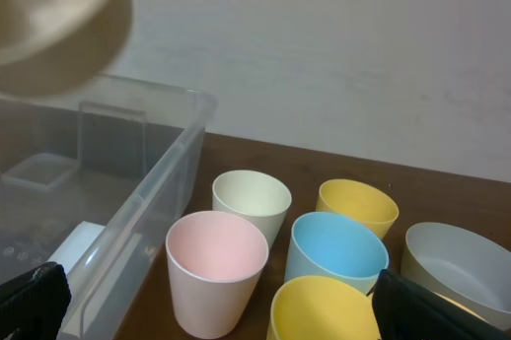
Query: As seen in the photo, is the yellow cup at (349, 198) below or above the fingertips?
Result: above
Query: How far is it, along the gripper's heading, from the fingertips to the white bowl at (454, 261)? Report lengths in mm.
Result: 222 mm
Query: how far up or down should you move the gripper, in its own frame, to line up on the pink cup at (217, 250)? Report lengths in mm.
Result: down: 107 mm
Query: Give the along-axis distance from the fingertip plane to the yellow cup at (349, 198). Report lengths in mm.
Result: 239 mm
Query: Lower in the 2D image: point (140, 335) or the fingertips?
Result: point (140, 335)
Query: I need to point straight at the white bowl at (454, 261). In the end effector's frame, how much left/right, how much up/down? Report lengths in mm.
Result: right: 273 mm; down: 171 mm
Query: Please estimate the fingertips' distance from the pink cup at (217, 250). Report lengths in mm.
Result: 191 mm
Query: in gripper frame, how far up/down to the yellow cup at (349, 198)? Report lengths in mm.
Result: down: 97 mm
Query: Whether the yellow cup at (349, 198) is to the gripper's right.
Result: yes
